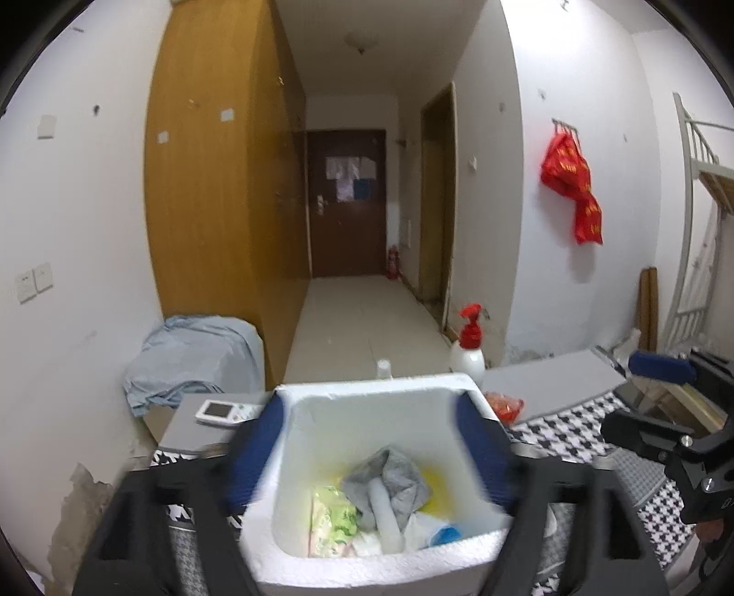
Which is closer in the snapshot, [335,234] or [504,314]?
[504,314]

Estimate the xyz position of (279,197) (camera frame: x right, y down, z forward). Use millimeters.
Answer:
(-614, -832, 1741)

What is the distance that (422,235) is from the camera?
2667mm

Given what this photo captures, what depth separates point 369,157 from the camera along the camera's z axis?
324.2 cm

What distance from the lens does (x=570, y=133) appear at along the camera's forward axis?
956 millimetres

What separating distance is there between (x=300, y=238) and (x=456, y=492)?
293.1 centimetres

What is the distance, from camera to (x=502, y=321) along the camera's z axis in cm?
142.3

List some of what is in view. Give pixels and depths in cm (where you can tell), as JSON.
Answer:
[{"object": "crumpled grey cloth", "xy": [394, 472], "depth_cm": 24.2}, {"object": "pale soft tube", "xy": [385, 513], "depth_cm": 20.8}, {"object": "white foam box", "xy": [380, 568]}, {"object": "green-printed packet", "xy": [335, 513], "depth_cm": 22.0}]

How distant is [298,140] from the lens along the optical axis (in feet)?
8.116

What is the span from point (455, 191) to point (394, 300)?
4.656 feet

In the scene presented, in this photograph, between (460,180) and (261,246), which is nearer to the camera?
(261,246)

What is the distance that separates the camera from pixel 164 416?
0.867 metres

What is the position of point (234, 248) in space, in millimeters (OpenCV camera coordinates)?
(-610, -323, 1156)

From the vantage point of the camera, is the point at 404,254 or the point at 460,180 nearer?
the point at 460,180

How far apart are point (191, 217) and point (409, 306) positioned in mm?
2217

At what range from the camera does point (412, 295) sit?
312.6 cm

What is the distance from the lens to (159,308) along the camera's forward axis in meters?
1.194

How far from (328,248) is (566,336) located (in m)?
3.025
